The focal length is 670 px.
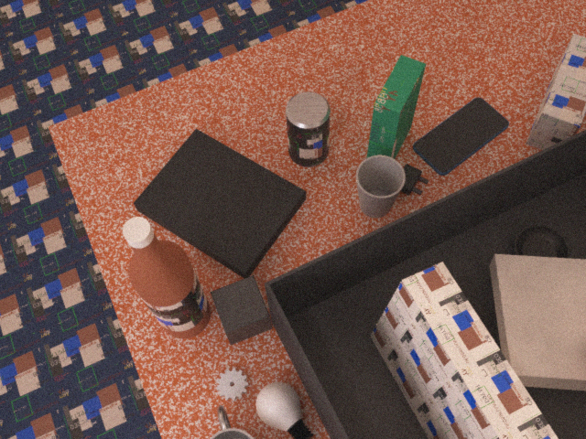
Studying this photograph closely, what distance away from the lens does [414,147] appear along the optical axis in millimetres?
1084

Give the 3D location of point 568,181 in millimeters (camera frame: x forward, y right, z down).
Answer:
(1055, 430, -59)

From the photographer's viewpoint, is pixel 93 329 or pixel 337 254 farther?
pixel 93 329

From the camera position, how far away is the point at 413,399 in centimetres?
88.6

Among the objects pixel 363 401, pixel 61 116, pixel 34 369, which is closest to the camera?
pixel 363 401

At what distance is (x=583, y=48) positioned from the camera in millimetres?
1059

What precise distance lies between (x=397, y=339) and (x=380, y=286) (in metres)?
0.142

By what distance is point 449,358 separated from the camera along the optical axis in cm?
74.0

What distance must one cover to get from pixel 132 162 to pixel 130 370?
0.787 meters

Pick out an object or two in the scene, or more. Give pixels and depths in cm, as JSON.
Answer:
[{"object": "box", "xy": [554, 318], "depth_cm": 88.2}, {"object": "mug", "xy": [225, 425], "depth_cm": 84.8}]

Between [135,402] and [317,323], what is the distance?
34.52 inches

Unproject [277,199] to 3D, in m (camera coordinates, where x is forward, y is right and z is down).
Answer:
(1.027, -0.023, -0.030)

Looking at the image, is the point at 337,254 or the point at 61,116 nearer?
the point at 337,254

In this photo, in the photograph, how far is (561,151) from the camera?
35.99 inches

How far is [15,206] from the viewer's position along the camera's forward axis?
1.915 meters

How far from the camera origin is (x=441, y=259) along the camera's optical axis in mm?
1005

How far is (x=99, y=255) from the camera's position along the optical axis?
1027 mm

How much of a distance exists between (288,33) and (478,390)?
73.7 cm
